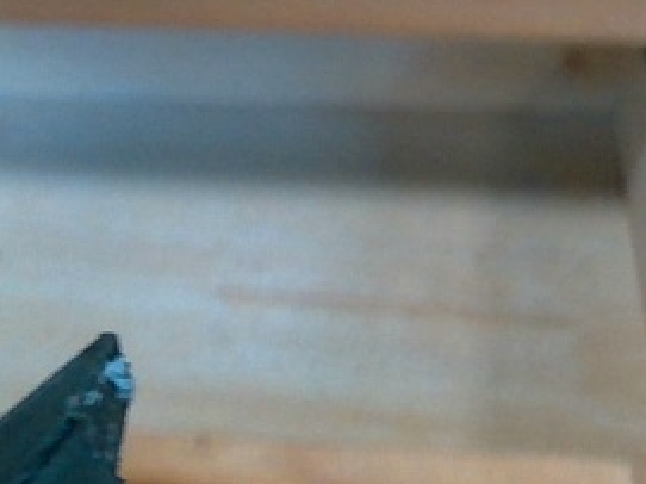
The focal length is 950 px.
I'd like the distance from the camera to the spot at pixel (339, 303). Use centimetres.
I'd say 39 centimetres.
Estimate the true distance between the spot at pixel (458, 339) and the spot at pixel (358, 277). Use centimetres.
Approximately 5 centimetres.
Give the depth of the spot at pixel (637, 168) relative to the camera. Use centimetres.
39 centimetres.
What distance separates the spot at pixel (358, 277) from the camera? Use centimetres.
Its depth is about 40 centimetres.
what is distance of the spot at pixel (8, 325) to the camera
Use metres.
Roughly 0.39 metres from the viewpoint.
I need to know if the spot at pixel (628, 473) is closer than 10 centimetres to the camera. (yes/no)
no
